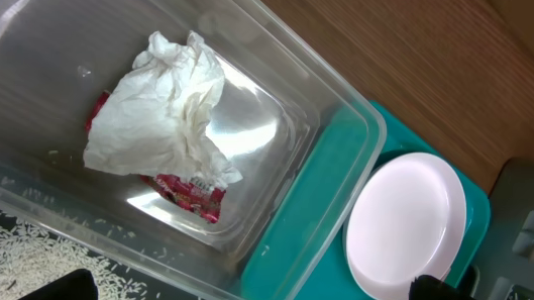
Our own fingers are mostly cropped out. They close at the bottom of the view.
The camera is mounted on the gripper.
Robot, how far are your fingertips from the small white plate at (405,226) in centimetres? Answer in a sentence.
That's about 37.6 cm.
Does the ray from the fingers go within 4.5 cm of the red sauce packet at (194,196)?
no
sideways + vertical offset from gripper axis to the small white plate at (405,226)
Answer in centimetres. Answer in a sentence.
To center the small white plate at (405,226) on the tool axis, the gripper moves 19.1 cm right and 17.4 cm down.
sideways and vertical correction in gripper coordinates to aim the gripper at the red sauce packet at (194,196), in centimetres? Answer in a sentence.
To center the red sauce packet at (194,196) on the tool axis, the gripper moves 5.1 cm left and 6.8 cm down.
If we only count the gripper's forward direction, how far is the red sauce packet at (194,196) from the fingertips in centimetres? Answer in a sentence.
The red sauce packet at (194,196) is 16.7 cm ahead.
